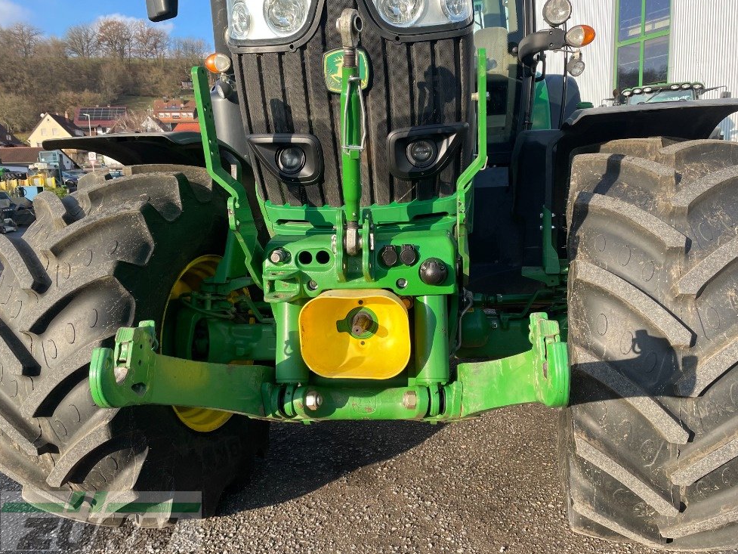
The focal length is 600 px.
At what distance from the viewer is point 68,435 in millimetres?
2017

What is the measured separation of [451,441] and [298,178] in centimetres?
165

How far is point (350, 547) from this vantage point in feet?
7.68

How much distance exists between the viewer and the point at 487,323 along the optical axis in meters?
2.53

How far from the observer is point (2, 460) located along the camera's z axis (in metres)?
2.15

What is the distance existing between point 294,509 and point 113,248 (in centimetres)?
134

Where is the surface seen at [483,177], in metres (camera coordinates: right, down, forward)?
(0.61, -0.53, 3.20)

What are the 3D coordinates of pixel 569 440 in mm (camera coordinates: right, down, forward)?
(637, 519, 1909)

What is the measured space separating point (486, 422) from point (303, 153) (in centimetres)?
190

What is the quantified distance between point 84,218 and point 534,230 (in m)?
2.11

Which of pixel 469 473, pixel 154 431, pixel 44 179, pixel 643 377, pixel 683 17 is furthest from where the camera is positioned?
pixel 44 179

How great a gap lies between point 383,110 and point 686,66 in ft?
52.4

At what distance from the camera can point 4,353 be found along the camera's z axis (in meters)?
2.03

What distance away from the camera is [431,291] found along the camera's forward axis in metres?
2.05

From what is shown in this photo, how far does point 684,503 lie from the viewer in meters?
1.81

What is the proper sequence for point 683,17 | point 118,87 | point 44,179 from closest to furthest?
point 683,17 → point 44,179 → point 118,87

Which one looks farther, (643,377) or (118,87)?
(118,87)

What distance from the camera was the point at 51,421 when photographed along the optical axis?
2010 millimetres

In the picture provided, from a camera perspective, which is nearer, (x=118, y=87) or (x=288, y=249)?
(x=288, y=249)

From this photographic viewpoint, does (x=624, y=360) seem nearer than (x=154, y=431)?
Yes

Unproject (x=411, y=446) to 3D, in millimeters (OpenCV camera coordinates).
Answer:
(221, 881, 3139)

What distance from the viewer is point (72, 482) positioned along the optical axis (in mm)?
2077

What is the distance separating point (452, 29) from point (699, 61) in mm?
15773
